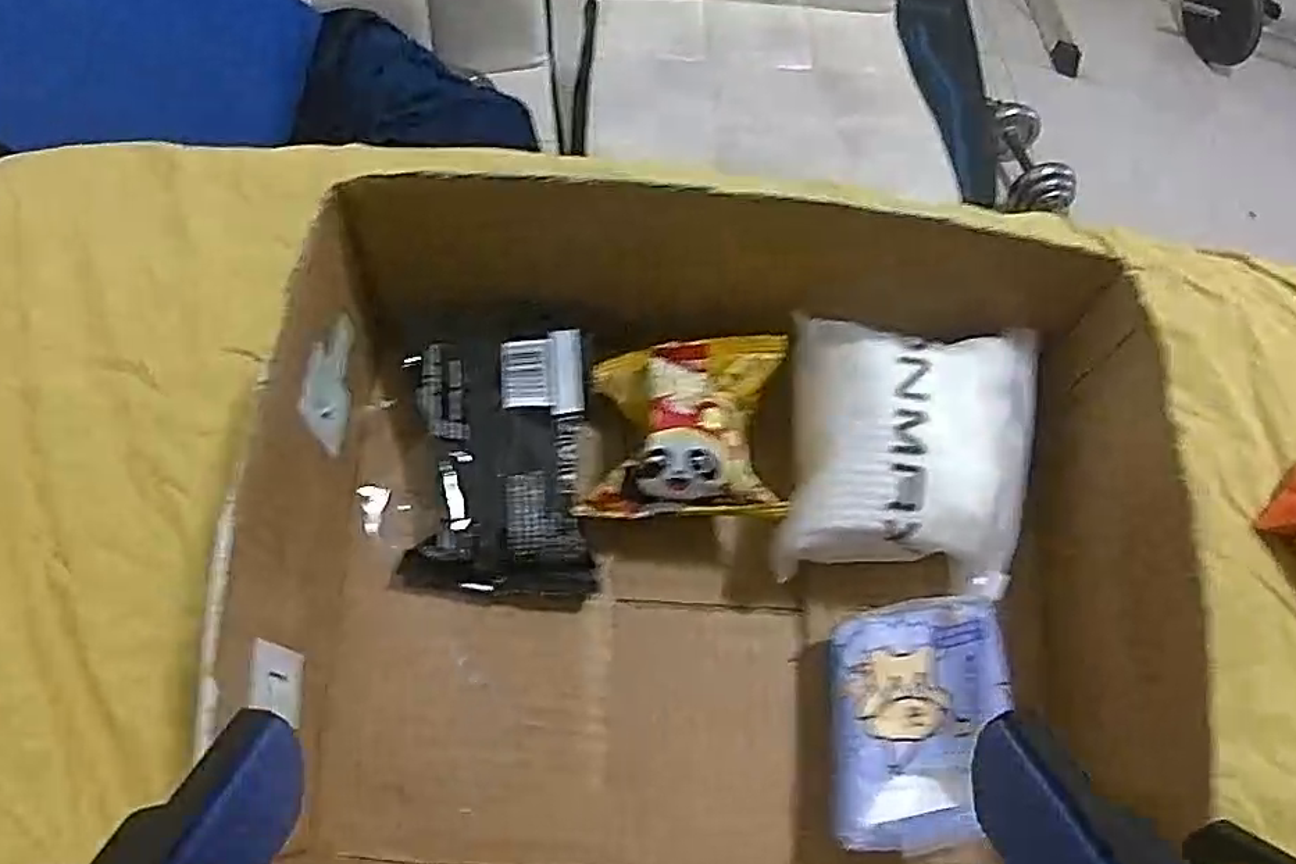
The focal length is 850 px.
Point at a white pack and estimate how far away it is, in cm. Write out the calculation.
Location: (904, 438)
Opposite edges: (898, 562), (913, 337)
Span in pixels = √((913 - 898)² + (562 - 337)²) = 225 px
Physical span ≈ 9.3 cm
Depth = focal length · physical span / span in pixels = 850 · 9.3 / 225 = 35.1 cm
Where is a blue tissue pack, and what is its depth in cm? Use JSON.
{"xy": [904, 728], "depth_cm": 31.2}
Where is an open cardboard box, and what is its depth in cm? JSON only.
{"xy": [1156, 499], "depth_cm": 27.6}
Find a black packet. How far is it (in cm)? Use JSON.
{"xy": [502, 464], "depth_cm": 37.1}
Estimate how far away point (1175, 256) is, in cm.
50.3
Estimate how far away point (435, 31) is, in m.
0.899
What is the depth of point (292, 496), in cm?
32.6
